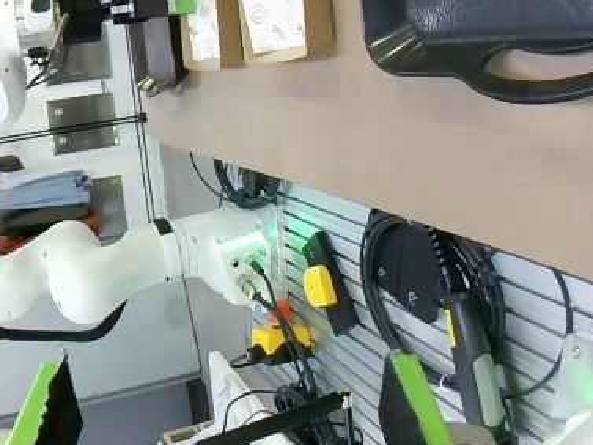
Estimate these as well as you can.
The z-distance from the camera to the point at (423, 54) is 0.3 m.
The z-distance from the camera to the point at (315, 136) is 0.5 m.
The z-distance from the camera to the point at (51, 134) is 4.1 m.
